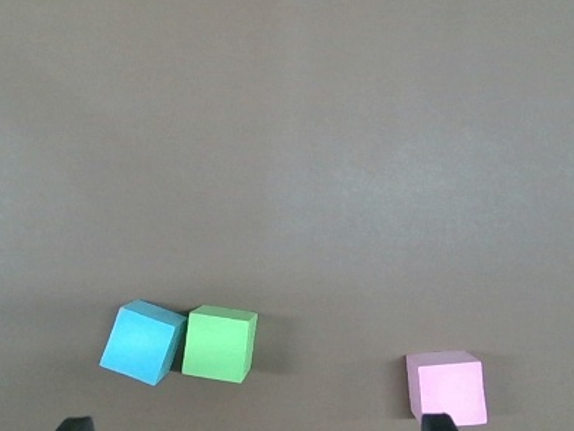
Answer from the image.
Operator: Moving a pointer leftward across the image, is the blue block @ column 145, row 334 reached after the pink block @ column 444, row 380? Answer in JSON.
Robot: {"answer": "yes"}
Operator: Does moving the pink block @ column 444, row 380 leftward, as the camera sees it, eat into the gap between it and the green block @ column 218, row 332? Answer in JSON.
Robot: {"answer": "yes"}
Operator: Which way should the gripper drift, left or right, to steer clear of the blue block @ column 145, row 334? Answer in JSON.
Robot: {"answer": "right"}
